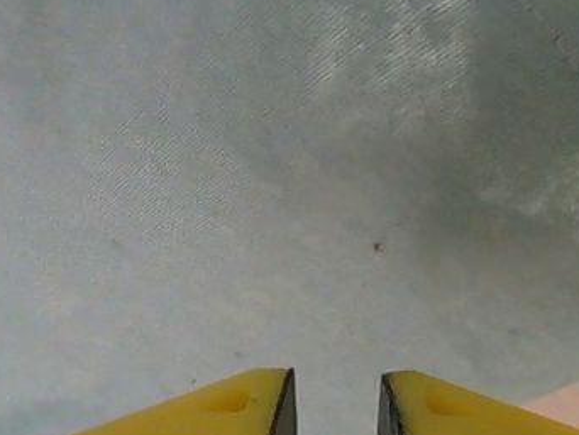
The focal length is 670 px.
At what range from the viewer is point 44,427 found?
206mm

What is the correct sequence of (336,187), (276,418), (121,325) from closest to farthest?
(276,418) → (336,187) → (121,325)

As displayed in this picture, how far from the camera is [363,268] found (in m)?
0.12

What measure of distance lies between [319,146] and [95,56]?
0.04 m

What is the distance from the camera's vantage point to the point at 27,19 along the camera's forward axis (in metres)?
0.11

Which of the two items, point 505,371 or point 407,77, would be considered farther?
point 505,371

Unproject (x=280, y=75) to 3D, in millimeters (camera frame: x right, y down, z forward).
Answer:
(-1, -21, 99)

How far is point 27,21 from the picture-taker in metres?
0.11

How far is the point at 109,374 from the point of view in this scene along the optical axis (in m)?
0.17

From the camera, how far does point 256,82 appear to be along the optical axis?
0.332 ft

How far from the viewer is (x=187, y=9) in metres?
0.10

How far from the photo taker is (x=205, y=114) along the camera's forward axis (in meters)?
0.11

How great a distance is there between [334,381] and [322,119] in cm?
6.8

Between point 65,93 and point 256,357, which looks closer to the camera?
point 65,93

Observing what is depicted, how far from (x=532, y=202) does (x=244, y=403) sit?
5.3 centimetres

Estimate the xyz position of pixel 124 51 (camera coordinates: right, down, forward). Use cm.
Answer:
(-2.6, -2.6, 10.5)

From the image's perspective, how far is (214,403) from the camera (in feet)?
0.27

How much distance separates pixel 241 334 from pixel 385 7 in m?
0.08

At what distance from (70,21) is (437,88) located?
0.06m

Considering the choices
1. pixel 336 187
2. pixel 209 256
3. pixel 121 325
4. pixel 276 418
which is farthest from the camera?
pixel 121 325

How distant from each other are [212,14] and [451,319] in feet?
0.23

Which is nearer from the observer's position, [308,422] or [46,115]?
[46,115]

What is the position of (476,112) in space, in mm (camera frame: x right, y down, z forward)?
(27, -15, 93)
